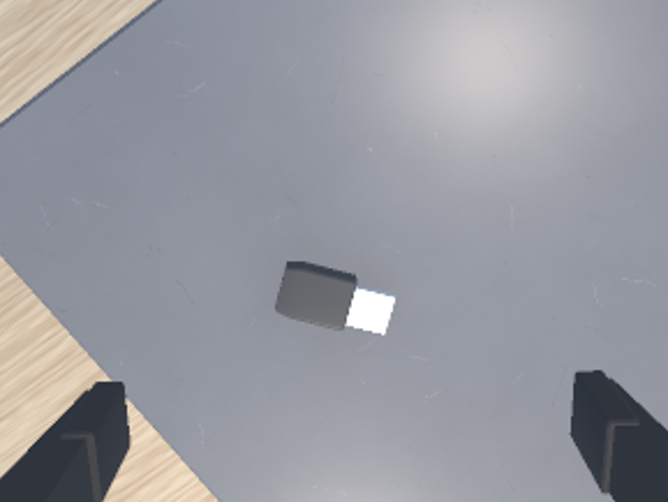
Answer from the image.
Give me the depth of the plug at pixel (x=331, y=299). Answer: 11in
Camera distance of pixel (x=139, y=477)? Answer: 40in
Let me know the depth of pixel (x=220, y=329). Answer: 12in
